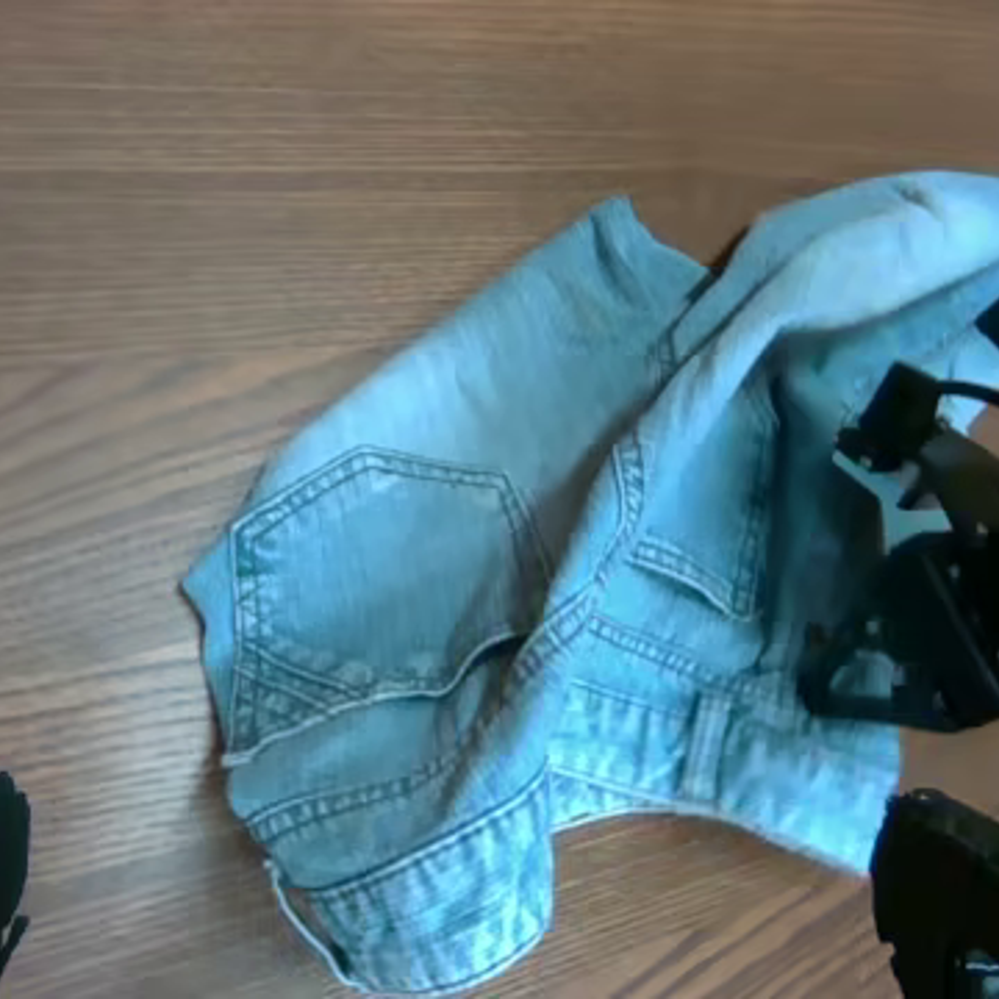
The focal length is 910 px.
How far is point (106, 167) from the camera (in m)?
0.392
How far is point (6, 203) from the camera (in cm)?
37.2
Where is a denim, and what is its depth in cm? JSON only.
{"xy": [514, 584], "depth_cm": 39.1}
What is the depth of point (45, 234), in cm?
37.4
